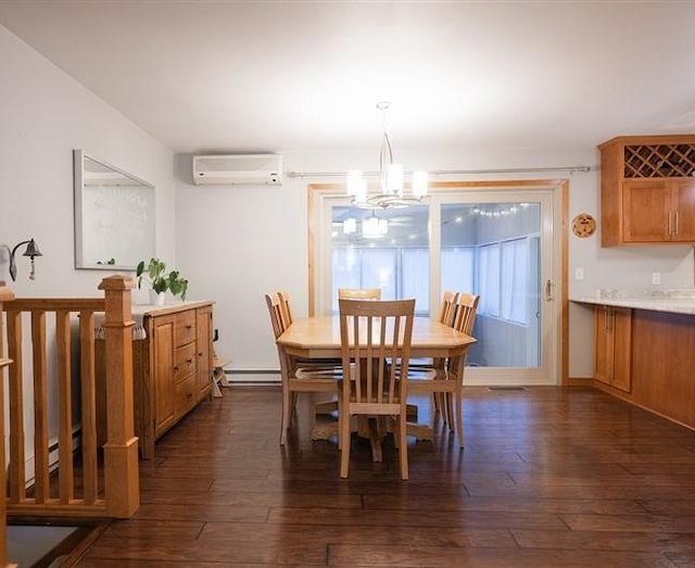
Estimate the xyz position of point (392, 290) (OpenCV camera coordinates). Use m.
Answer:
(0.47, 0.07, 4.63)

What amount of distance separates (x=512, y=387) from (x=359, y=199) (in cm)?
252

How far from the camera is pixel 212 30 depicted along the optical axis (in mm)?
2268

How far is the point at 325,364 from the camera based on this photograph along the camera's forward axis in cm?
339

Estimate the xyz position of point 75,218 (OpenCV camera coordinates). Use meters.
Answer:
(-1.72, -0.41, 2.83)

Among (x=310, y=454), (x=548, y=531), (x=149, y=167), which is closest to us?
(x=548, y=531)

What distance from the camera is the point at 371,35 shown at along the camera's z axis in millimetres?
2301

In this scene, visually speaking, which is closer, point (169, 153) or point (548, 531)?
point (548, 531)

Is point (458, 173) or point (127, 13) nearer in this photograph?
point (127, 13)

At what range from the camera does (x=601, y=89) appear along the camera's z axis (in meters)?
3.01

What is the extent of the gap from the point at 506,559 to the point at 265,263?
3.39 m

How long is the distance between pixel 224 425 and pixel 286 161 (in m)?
2.57

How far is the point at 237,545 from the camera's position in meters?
1.79

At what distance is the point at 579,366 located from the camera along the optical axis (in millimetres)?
4395

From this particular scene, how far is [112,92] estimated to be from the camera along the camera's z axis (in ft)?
9.96

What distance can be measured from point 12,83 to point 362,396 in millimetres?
2462

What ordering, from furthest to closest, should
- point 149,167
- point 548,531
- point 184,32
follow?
point 149,167
point 184,32
point 548,531

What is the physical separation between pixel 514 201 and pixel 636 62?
192 centimetres

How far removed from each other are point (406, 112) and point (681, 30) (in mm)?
1668

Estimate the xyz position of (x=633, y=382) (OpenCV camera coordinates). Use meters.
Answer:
(2.39, 0.82, 3.73)

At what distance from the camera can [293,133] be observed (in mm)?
3865

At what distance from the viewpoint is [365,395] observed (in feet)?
8.00

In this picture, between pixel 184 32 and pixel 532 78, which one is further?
pixel 532 78
